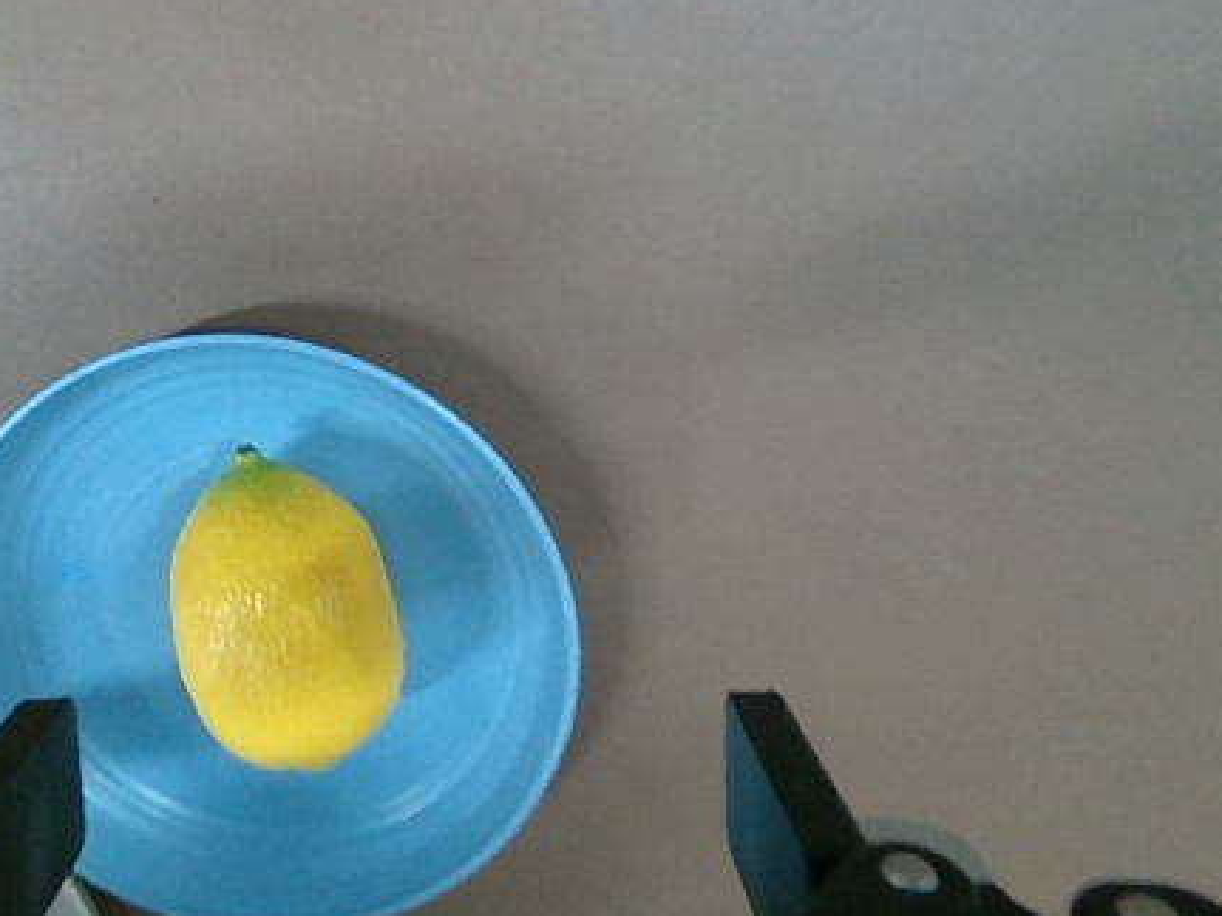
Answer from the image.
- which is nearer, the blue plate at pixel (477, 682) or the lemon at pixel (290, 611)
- The closer one is the lemon.
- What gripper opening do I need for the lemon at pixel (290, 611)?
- 6.0 cm wide.
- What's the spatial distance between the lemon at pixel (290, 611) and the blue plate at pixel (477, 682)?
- About 8.5 cm apart.
